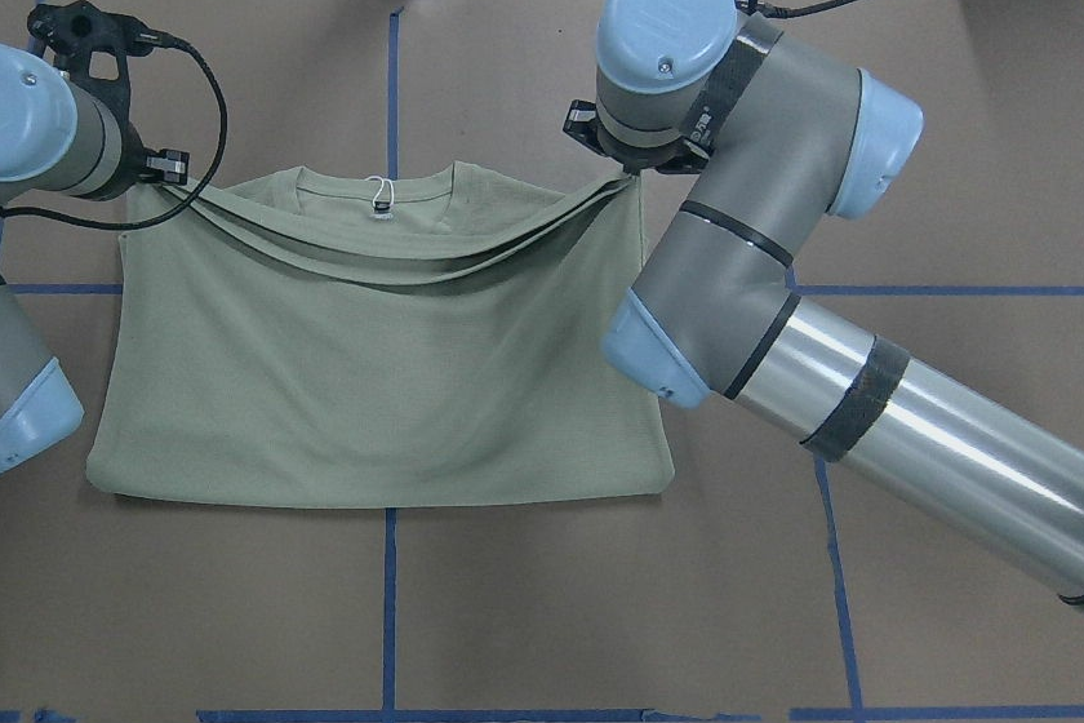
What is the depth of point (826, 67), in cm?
51.5
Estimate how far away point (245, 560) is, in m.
0.801
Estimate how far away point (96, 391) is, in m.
0.855
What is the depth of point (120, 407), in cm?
82.2
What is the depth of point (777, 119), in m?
0.518
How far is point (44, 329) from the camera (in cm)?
87.9
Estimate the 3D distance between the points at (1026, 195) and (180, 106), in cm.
89.9
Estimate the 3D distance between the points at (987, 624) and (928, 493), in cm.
37.9
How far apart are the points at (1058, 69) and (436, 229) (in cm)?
72.1
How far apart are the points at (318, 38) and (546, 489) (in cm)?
57.5
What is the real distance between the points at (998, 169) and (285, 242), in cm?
75.4
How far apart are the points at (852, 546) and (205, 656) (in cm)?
58.2
